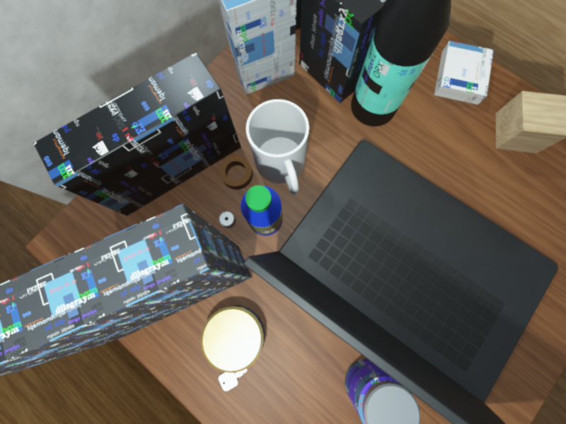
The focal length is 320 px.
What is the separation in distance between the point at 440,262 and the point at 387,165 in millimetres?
165

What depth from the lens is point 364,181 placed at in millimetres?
502

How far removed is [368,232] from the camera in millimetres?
483

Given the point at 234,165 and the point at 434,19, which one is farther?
the point at 234,165

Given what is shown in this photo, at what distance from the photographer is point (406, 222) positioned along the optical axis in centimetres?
48.6

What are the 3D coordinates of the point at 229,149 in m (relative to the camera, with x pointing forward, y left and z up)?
(0.512, 0.085, 0.099)

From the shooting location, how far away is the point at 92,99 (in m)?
0.74

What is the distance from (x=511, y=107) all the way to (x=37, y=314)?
0.63 metres

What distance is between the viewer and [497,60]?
733mm

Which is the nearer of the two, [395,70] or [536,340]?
[395,70]

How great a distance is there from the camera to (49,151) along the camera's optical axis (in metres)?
0.36

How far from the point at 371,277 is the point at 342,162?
0.608ft

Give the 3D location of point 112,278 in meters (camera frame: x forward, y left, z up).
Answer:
(0.224, 0.118, -0.046)

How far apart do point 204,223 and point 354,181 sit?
11.28 inches

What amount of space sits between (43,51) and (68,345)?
578 millimetres

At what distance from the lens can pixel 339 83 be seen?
504 mm

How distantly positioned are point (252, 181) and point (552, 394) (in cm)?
130.9

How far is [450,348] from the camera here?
0.45m

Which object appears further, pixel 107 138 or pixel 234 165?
pixel 234 165

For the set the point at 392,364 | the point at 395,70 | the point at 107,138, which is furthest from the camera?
the point at 395,70

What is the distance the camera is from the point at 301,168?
1.639ft

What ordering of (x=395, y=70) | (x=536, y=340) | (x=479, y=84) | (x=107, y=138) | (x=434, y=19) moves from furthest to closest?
(x=479, y=84) > (x=536, y=340) > (x=395, y=70) > (x=107, y=138) > (x=434, y=19)

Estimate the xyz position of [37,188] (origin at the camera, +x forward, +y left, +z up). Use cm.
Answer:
(78.2, 59.5, 5.7)
